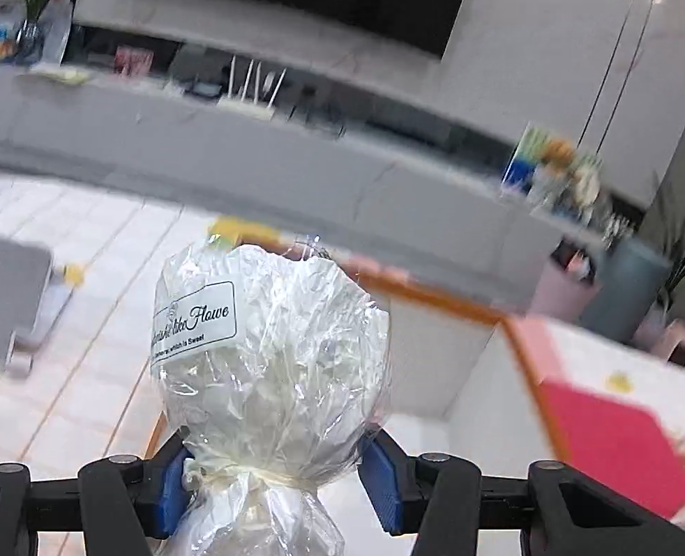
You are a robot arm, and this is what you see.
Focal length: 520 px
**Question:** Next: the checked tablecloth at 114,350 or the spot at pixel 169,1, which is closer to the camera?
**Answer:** the checked tablecloth at 114,350

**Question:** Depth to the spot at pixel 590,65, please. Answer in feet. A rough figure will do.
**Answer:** 6ft

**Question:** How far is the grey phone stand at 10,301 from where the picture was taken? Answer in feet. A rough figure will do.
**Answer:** 1ft

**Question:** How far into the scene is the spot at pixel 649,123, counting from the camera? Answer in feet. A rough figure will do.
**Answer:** 6ft

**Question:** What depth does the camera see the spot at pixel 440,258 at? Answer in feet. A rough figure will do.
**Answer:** 6ft

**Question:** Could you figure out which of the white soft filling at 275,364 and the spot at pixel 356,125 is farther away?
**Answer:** the spot at pixel 356,125

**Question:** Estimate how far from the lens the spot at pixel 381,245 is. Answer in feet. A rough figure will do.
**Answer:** 6ft

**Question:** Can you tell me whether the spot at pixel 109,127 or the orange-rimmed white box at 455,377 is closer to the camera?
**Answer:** the orange-rimmed white box at 455,377

